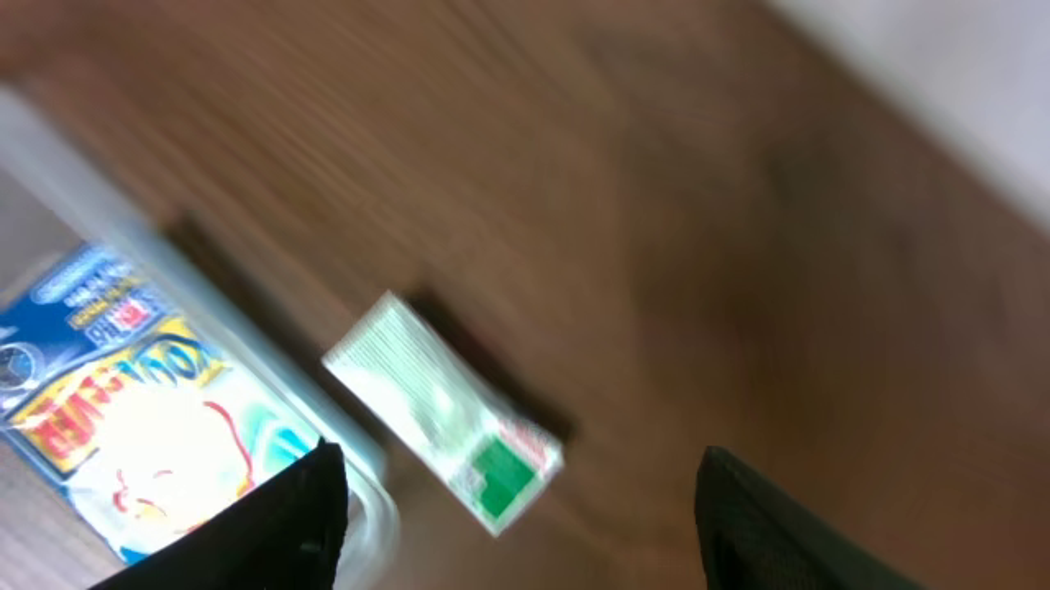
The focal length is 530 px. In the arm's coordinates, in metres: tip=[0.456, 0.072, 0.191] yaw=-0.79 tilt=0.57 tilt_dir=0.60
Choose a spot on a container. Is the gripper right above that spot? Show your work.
Container: pixel (59, 199)
Spot straight below the gripper: (479, 404)
Error right in the image ≈ -0.220 m
Error up in the image ≈ 0.104 m
Image right, in the arm's axes = (cos(yaw), sin(yaw)) = (cos(-0.79), sin(-0.79)) = (0.704, -0.710)
Image up, in the arm's axes = (-sin(yaw), cos(yaw)) = (0.710, 0.704)
Move = error right × image right + error up × image up = -0.220 × (0.704, -0.710) + 0.104 × (0.710, 0.704) = (-0.081, 0.229) m
Target = tip + move = (0.456, 0.072) + (-0.081, 0.229) = (0.375, 0.301) m
Length of the move = √((-0.081)² + 0.229²) = 0.243 m
Lined up (within 0.02 m)? 0.243 ≥ 0.02, so no
